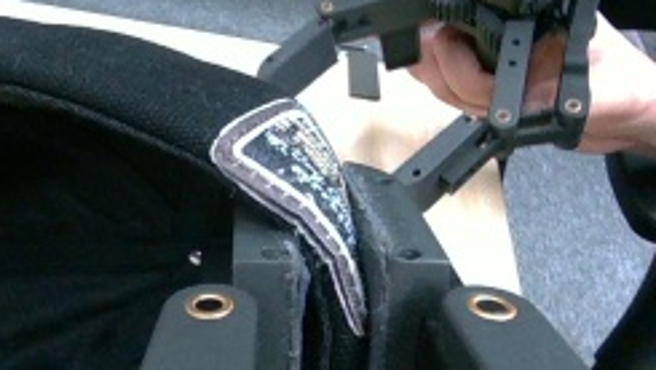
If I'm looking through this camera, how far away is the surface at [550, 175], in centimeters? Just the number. 133.6
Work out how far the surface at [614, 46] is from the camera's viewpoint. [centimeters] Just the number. 26.3
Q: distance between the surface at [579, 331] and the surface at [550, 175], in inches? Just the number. 14.4
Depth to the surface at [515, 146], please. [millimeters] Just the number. 207
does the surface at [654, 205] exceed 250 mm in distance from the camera yes
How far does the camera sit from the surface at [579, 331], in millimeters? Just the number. 1107
